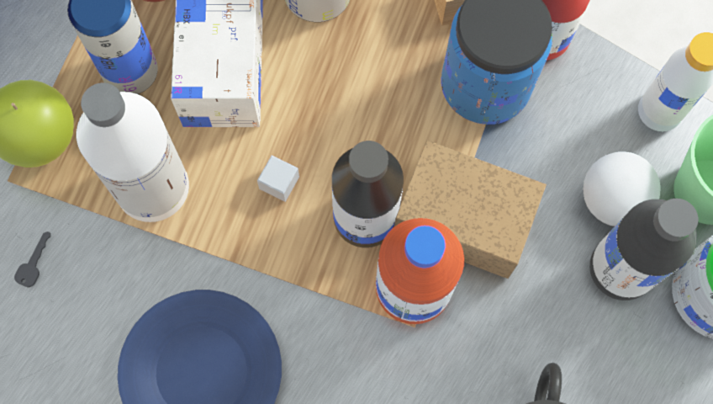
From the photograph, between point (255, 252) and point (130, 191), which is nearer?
point (130, 191)

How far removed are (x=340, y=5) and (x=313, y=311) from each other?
292 mm

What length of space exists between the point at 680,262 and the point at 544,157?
0.193 meters

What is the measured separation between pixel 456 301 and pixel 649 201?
0.197 meters

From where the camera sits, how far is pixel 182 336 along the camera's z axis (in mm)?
920

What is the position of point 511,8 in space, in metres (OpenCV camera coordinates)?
(0.130, -0.162, 0.876)

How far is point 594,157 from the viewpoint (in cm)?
97.5

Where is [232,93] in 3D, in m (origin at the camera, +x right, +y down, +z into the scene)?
(-0.108, -0.095, 0.911)

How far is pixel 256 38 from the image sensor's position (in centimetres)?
93.8

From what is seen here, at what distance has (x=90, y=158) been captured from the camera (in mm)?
812

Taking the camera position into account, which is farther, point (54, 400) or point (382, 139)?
point (382, 139)

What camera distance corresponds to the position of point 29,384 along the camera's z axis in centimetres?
91.1

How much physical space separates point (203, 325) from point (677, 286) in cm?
41.8

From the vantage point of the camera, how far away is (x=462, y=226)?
2.927 ft

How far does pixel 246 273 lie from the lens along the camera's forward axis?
94.0cm

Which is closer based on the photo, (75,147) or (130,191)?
(130,191)

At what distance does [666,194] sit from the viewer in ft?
3.165

